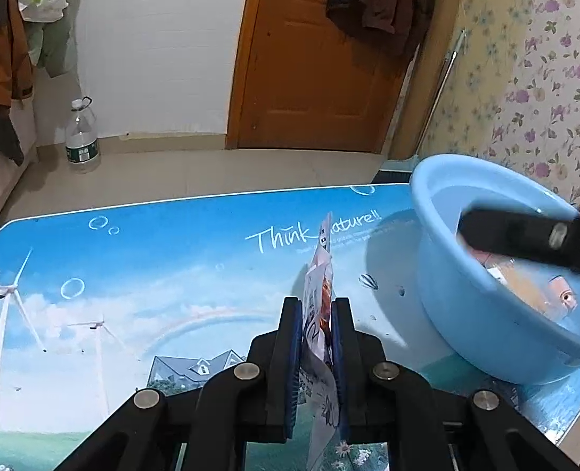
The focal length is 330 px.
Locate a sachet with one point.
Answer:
(318, 315)

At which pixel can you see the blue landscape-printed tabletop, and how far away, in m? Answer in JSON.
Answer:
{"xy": [131, 288], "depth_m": 0.224}

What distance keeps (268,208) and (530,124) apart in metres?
1.216

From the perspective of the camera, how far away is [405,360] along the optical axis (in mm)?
211

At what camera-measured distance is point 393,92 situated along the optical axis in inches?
62.89

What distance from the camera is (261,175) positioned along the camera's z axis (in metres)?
1.449

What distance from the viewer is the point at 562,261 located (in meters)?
0.074

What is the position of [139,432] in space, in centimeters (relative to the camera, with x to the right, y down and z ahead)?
(-3.5, 4.5, 5.8)

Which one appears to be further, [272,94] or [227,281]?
[272,94]

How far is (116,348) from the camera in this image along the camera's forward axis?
0.183 meters

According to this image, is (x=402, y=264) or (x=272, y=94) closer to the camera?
(x=402, y=264)

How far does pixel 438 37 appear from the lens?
4.086ft

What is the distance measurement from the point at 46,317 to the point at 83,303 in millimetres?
34

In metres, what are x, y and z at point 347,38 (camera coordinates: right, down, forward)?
(0.258, -0.938, 1.333)

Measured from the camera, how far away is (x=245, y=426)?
0.068 meters

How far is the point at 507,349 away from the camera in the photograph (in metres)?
0.157

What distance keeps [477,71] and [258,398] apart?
1593 millimetres

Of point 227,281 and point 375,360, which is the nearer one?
point 375,360

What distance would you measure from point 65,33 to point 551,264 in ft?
4.419
